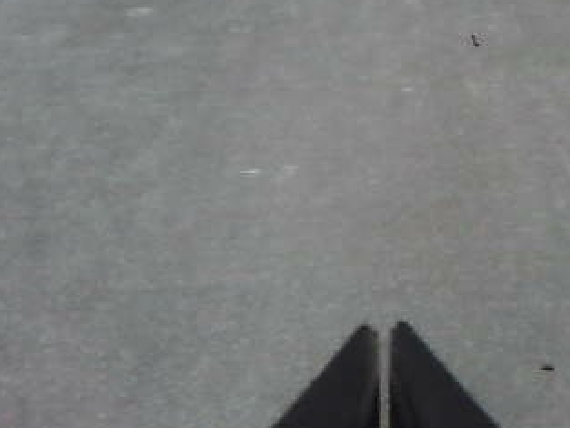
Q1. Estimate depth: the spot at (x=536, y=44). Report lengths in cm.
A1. 44.6 cm

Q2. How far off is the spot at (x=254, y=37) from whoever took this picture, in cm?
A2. 48.7 cm

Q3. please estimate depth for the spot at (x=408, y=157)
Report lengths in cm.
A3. 36.9 cm

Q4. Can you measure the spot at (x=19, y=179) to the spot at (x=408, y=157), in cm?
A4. 17.5 cm

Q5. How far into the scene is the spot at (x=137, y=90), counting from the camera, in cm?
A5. 44.8 cm

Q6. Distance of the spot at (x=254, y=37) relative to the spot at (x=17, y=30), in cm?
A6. 15.1 cm

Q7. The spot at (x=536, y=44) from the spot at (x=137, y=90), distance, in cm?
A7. 22.0 cm

